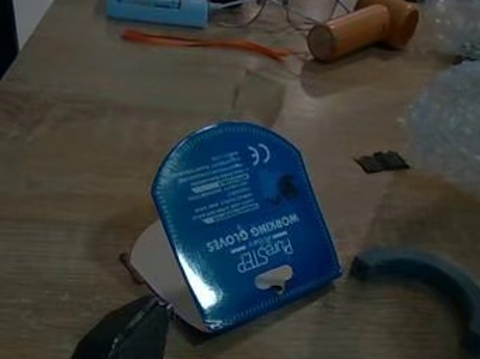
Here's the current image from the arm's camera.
A grasp on the blue glove card requires a jaw opening of about 0.085 metres.
